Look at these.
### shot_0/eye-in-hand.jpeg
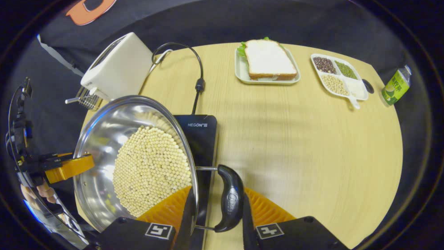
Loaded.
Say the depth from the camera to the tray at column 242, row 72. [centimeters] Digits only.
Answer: 32.0
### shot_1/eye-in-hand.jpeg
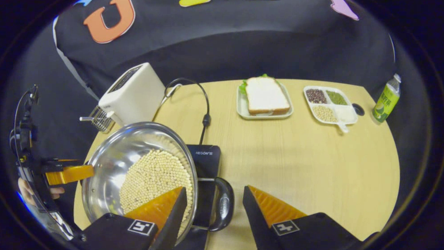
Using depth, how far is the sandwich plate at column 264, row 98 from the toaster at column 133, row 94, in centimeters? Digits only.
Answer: 36.2
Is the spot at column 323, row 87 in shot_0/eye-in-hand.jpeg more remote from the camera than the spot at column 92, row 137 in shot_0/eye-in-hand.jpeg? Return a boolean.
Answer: true
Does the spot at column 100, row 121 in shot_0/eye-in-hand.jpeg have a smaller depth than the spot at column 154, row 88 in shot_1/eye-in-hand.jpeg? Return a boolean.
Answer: true
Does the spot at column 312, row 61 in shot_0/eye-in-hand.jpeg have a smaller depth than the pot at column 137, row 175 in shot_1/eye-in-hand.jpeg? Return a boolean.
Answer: false
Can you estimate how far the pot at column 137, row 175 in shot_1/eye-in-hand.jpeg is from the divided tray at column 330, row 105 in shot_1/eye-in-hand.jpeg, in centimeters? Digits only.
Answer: 52.4
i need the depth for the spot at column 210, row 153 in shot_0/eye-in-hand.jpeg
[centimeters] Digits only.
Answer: 20.9
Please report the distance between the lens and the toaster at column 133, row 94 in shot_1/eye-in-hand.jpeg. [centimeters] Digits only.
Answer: 34.5
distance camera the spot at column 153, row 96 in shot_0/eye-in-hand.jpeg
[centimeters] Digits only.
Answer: 35.3
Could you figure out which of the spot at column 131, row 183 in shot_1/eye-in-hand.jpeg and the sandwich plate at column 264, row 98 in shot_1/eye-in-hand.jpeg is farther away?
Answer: sandwich plate at column 264, row 98 in shot_1/eye-in-hand.jpeg
